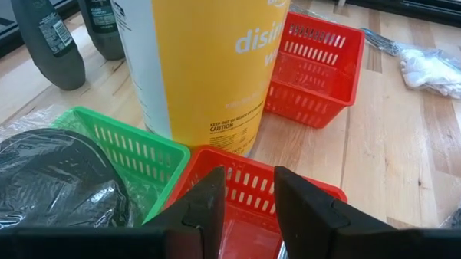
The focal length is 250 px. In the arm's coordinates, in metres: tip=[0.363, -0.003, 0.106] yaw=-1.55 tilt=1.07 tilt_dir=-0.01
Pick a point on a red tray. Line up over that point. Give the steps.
Red tray: at (251, 239)
Spot straight below the gripper: (235, 254)
Error right in the picture: about 0.013 m
Error up in the picture: about 0.012 m
Picture right, in the arm's axes = (cos(yaw), sin(yaw)) = (cos(-1.55), sin(-1.55)) = (0.021, -1.000)
Picture up, in the arm's axes = (-sin(yaw), cos(yaw)) = (1.000, 0.021)
Move = error right * picture right + error up * picture up = 0.013 * (0.021, -1.000) + 0.012 * (1.000, 0.021) = (0.012, -0.013) m
New position = tip + move = (0.363, -0.003) + (0.012, -0.013) = (0.375, -0.016) m
Distance to move = sqrt(0.012^2 + (-0.013)^2) = 0.018 m
Already lined up (within 0.02 m)? 0.018 < 0.02, so yes
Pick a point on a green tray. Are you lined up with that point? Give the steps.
Green tray: at (149, 159)
Spot straight below the gripper: (235, 254)
Error right in the picture: about -0.076 m
Error up in the picture: about 0.067 m
Picture right, in the arm's axes = (cos(yaw), sin(yaw)) = (cos(-1.55), sin(-1.55)) = (0.021, -1.000)
Picture up, in the arm's axes = (-sin(yaw), cos(yaw)) = (1.000, 0.021)
Move = error right * picture right + error up * picture up = -0.076 * (0.021, -1.000) + 0.067 * (1.000, 0.021) = (0.065, 0.077) m
New position = tip + move = (0.363, -0.003) + (0.065, 0.077) = (0.428, 0.074) m
Distance to move = sqrt(0.065^2 + 0.077^2) = 0.101 m
Lined up (within 0.02 m)? 0.101 >= 0.02, so no
